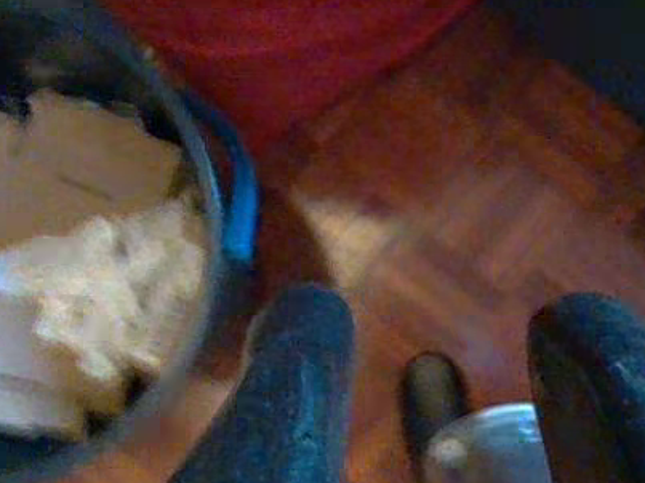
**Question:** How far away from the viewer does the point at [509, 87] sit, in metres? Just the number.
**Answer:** 0.664

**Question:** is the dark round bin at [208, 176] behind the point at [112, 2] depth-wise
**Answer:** No

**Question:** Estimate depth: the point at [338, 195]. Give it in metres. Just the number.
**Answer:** 0.673

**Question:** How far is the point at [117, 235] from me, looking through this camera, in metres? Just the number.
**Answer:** 0.528

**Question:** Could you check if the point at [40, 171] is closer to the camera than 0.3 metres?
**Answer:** No

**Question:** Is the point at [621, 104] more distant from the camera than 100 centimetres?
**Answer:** No

